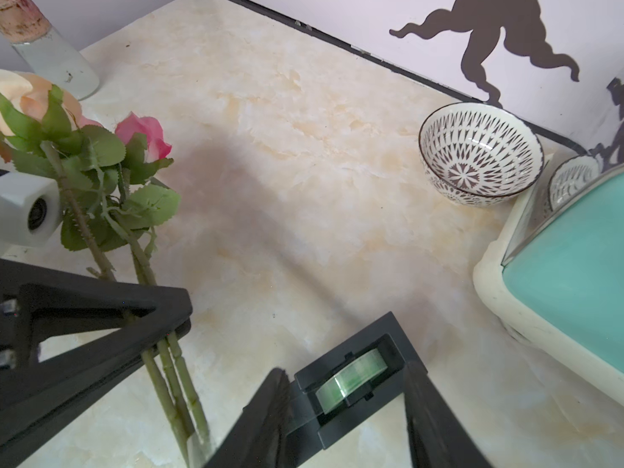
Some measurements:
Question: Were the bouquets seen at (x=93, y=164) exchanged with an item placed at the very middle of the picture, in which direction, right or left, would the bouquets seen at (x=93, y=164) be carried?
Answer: right

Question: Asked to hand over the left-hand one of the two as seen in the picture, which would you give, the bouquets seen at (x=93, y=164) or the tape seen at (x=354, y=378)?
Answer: the bouquets

